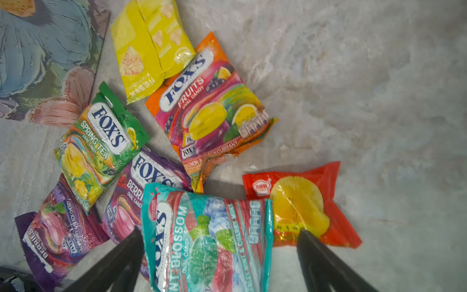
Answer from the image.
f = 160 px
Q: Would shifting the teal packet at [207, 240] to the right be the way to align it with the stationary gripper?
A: Yes
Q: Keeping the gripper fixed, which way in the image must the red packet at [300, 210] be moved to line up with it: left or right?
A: Left
